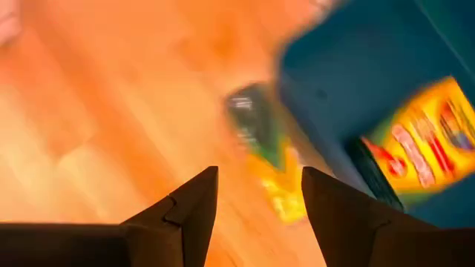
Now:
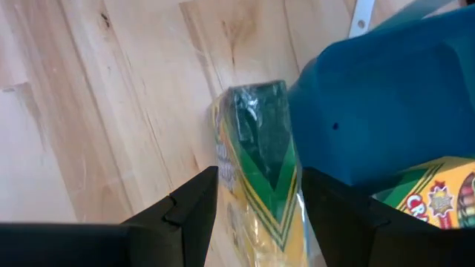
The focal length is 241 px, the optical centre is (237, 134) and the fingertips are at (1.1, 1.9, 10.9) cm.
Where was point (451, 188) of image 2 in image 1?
[431, 114]
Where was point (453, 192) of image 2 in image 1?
[433, 117]
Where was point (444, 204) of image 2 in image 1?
[427, 128]
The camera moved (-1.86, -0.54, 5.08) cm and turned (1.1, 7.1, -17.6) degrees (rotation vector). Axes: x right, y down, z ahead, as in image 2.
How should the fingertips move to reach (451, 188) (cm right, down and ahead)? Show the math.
Same point in image 1: (431, 114)
Lens distortion: small
Corrected for the turn = (431, 114) rotated by (-1.1, -7.1, 17.6) degrees = (383, 170)
Parallax in x = 383 - 451 = -68 px
Pixels from centre = 383 - 237 = 146 px
Depth = (focal length × move right - pixels from centre × move ahead) / parallax = (241 × (-1.86) - 146 × 5.08) / (-68) = (-448.26 - 741.68) / (-68) = -1189.94 / (-68) = 17.5 cm
Right of the camera ≈ 15.7 cm
Down from the camera ≈ 4.0 cm
From the fingertips = (right, down, depth) - fingertips = (15.7, 4.0, 17.5) - (1.1, 1.9, 10.9) = (14.6, 2.1, 6.6) cm
Would the fingertips close on that exact spot? no
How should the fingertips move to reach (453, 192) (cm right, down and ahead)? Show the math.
Same point in image 1: (433, 117)
Lens distortion: small
Corrected for the turn = (433, 117) rotated by (-1.1, -7.1, 17.6) degrees = (384, 174)
Parallax in x = 384 - 453 = -69 px
Pixels from centre = 384 - 237 = 147 px
Depth = (focal length × move right - pixels from centre × move ahead) / parallax = (241 × (-1.86) - 147 × 5.08) / (-69) = (-448.26 - 746.76) / (-69) = -1195.02 / (-69) = 17.3 cm
Right of the camera = (x - centre x) × depth / focal length = (453 - 237) × 17.3 / 241 = 15.5 cm
Down from the camera = (y - centre y) × depth / focal length = (192 - 134) × 17.3 / 241 = 4.2 cm
From the fingertips = (right, down, depth) - fingertips = (15.5, 4.2, 17.3) - (1.1, 1.9, 10.9) = (14.4, 2.3, 6.4) cm
Would the fingertips close on that exact spot? no
